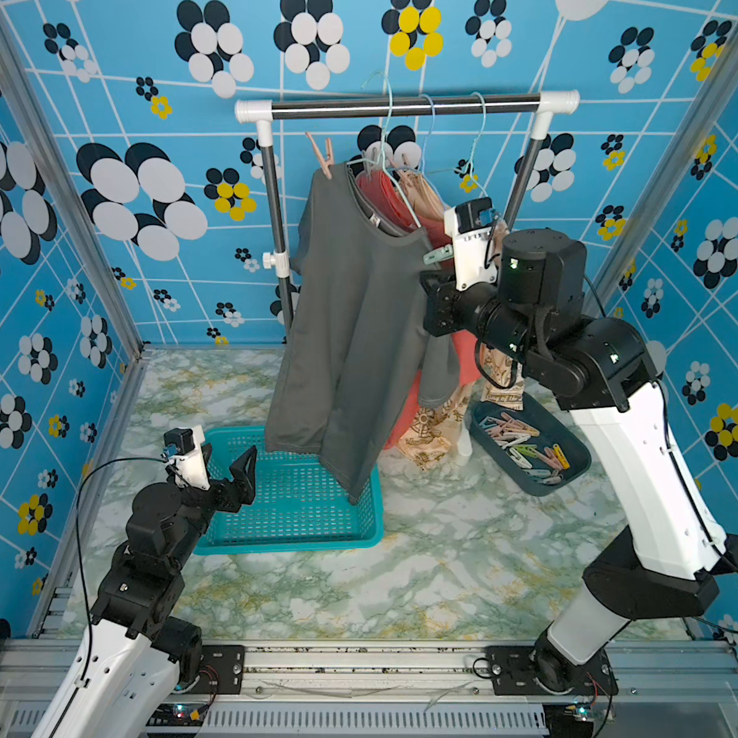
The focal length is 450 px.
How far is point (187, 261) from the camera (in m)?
1.07
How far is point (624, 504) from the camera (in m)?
0.44
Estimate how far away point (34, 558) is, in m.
0.86
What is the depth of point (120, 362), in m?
1.22
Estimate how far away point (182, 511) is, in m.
0.53
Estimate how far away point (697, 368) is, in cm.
84.3
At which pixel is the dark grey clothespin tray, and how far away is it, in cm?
(515, 440), 102.1 cm
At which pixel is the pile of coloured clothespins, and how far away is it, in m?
(510, 435), 1.029 m
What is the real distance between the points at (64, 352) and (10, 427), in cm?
23.5
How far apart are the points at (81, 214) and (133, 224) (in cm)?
10.1
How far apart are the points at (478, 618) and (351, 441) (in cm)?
38.8
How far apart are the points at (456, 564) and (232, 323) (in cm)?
79.5
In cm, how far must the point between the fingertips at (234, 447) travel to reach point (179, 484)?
10.6
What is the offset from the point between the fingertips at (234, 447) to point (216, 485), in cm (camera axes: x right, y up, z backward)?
-0.5, -4.0, 10.1
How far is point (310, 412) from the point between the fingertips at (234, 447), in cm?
23.2
